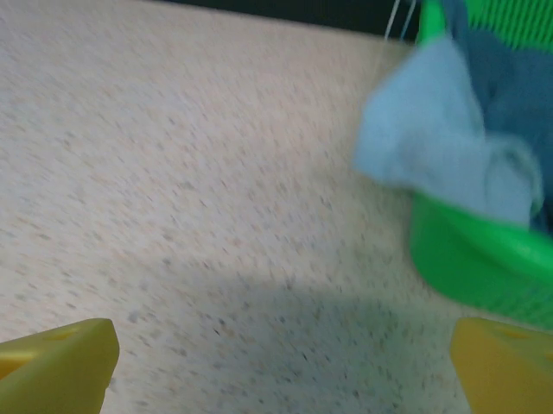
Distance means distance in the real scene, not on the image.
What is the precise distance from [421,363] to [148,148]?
0.233 meters

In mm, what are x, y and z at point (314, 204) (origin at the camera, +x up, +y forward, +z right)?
(4, 240, 26)

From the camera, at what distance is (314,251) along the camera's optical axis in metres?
0.217

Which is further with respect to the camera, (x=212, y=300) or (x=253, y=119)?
(x=253, y=119)

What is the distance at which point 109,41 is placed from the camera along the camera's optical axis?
1.152ft

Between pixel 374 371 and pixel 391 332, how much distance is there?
0.080ft

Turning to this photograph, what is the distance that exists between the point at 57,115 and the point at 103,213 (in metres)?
0.118

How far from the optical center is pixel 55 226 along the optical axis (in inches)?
8.30

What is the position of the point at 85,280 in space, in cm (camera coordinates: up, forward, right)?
(-4.0, 19.1, -11.0)

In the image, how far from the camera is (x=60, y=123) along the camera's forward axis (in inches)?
10.57

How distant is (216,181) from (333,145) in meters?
0.103

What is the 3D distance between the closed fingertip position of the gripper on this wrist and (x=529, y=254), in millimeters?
86

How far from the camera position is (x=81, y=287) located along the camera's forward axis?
0.619 feet

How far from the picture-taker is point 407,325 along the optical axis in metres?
0.192

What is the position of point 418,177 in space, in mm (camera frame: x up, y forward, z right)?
(12, 119, 50)

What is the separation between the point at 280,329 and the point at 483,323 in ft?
0.389

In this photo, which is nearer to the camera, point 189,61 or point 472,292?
point 472,292

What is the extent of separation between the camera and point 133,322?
0.180 meters

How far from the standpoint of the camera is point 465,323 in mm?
88

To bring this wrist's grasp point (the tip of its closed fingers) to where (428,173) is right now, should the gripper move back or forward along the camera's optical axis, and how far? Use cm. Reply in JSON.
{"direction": "forward", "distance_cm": 2.5}

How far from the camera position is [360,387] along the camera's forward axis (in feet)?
0.556

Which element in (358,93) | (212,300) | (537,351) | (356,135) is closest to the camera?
(537,351)

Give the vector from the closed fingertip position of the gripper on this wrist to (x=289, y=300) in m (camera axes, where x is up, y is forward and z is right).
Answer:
(-0.017, 0.102, 0.005)

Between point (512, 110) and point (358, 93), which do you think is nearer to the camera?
point (512, 110)

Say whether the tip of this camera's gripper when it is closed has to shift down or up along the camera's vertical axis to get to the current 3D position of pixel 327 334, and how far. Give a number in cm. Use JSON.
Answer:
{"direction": "down", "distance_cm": 3.3}

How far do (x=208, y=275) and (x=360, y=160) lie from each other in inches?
4.39

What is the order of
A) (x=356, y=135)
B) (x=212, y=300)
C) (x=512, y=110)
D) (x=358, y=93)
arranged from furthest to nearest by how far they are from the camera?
(x=358, y=93), (x=356, y=135), (x=512, y=110), (x=212, y=300)
